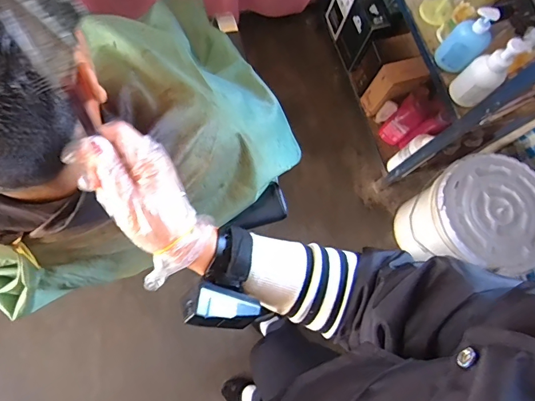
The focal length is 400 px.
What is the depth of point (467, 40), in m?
0.927
